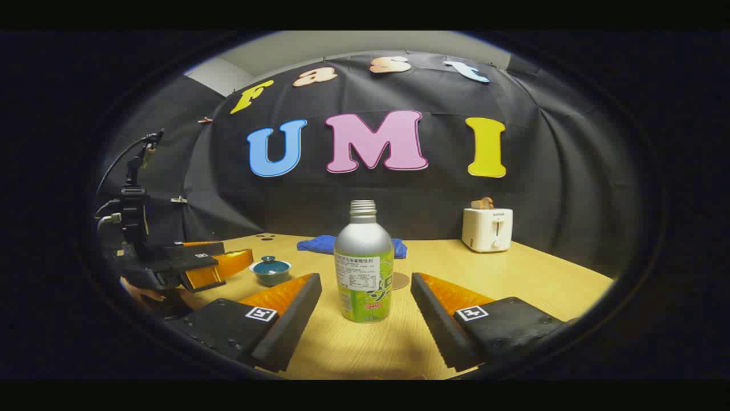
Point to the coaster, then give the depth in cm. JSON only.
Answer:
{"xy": [401, 280], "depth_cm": 35.7}

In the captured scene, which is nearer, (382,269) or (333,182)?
(382,269)

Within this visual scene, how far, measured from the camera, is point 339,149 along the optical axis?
655mm

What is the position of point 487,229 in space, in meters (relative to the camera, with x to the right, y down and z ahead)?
(0.349, 0.061, 0.443)

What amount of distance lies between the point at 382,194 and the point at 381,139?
235 millimetres

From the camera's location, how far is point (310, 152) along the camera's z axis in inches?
26.59

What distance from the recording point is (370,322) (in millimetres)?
211

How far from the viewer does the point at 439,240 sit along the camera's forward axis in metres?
0.68

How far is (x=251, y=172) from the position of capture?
713 mm

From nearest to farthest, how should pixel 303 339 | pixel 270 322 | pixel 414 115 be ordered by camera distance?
1. pixel 270 322
2. pixel 303 339
3. pixel 414 115

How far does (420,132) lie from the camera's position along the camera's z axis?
23.51 inches

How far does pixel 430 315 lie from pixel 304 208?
2.352ft

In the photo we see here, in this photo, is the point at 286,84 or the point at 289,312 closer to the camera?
the point at 289,312

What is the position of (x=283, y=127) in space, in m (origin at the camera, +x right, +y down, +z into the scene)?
(-0.365, -0.410, 0.645)

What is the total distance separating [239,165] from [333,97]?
0.57 m

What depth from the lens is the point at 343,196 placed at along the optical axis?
703 millimetres

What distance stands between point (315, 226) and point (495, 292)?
699 mm

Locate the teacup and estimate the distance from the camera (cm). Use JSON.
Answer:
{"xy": [271, 273], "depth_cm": 29.1}

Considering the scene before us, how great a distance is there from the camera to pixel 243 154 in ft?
2.27
